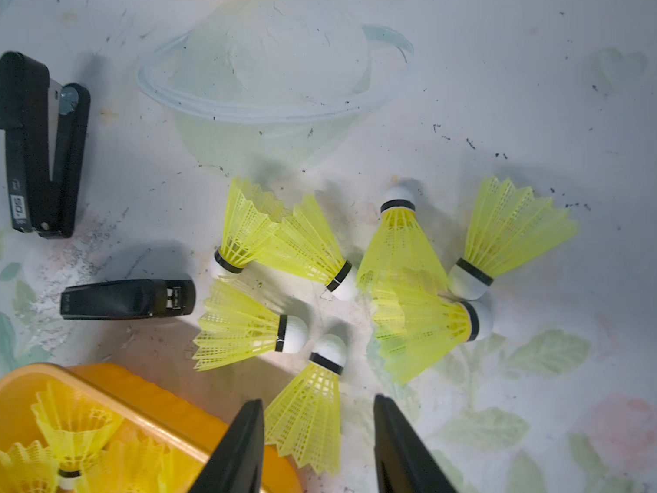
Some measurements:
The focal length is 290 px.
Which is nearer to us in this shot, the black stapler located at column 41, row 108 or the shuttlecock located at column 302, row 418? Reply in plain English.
The shuttlecock sits closer.
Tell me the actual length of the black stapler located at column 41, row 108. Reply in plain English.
143 mm, roughly.
